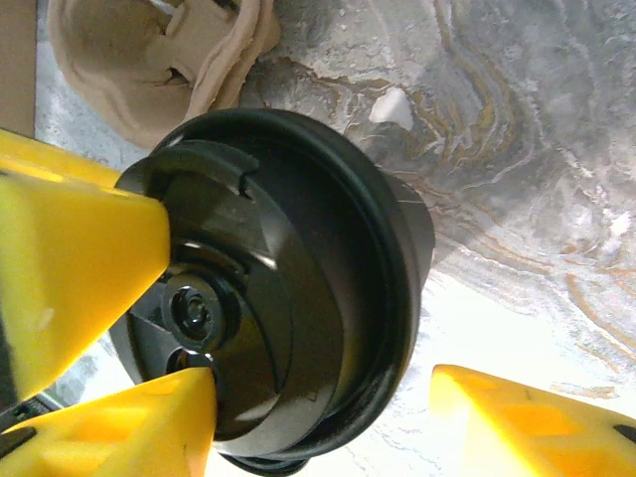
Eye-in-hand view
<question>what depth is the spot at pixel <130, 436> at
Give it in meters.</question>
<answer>Its depth is about 0.06 m.</answer>
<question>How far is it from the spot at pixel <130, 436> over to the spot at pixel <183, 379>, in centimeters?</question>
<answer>~2 cm</answer>
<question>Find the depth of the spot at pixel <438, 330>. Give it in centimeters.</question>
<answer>Its depth is about 19 cm.</answer>
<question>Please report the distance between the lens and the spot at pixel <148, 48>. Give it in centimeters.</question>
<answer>21 cm from the camera.</answer>
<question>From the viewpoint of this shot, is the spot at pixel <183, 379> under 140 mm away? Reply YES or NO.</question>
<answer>YES</answer>
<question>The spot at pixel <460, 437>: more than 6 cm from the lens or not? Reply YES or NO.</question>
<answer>YES</answer>
